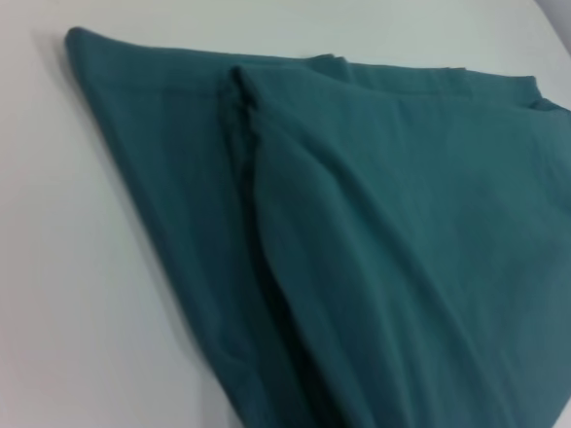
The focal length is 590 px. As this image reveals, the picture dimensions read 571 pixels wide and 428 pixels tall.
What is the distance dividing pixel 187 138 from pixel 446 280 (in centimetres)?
16.7

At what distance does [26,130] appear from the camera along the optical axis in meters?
0.20

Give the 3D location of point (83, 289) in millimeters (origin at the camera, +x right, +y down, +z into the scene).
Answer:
(-64, 24, 188)

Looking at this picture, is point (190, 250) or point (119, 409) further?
point (190, 250)

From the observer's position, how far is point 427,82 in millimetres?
453

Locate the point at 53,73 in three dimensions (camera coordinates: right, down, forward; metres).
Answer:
(-0.086, -0.052, 0.218)

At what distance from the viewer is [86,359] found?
17.9 centimetres

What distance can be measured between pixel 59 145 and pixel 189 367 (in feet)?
0.29

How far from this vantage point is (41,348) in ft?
0.56

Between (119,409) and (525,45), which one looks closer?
(119,409)

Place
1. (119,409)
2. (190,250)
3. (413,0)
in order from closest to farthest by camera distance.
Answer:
1. (119,409)
2. (190,250)
3. (413,0)

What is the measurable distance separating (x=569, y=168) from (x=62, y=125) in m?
0.45

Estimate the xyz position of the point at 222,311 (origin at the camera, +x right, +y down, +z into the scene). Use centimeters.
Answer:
(-2.4, 3.6, 22.0)

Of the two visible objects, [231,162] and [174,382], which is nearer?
[174,382]

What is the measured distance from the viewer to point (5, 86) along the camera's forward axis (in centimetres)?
20.2

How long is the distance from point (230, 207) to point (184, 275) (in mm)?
40

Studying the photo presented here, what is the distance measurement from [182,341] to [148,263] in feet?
0.10

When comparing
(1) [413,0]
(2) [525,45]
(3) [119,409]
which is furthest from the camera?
(2) [525,45]

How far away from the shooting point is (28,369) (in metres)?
0.17

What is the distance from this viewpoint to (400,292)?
26.2 cm

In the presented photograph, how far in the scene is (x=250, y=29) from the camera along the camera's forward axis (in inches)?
12.63

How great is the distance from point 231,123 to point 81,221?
0.09 meters

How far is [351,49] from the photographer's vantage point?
1.290 feet
